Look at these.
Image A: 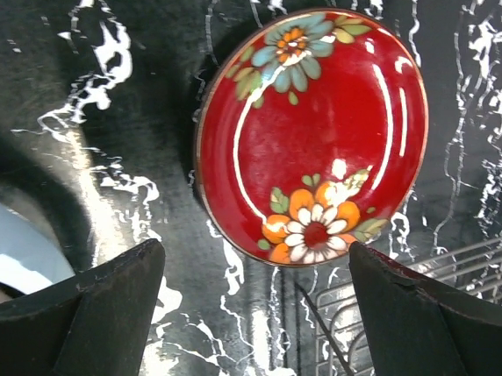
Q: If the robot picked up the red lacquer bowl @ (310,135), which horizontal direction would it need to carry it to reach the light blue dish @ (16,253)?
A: Left.
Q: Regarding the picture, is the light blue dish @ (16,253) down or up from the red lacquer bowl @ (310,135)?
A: Down.
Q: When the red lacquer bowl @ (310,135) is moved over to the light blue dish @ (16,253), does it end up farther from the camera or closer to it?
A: Closer.
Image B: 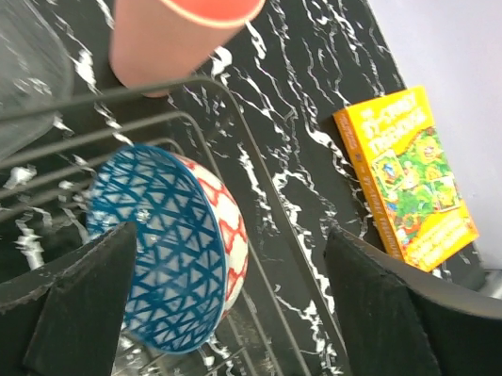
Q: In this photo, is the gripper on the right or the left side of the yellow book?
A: Left.
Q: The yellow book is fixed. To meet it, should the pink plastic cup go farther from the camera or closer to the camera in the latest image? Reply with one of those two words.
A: Farther.
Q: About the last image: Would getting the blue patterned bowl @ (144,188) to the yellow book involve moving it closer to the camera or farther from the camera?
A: Farther.
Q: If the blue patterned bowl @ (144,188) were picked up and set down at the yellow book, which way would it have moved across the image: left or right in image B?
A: Right.
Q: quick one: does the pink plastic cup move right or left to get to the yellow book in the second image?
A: Right.
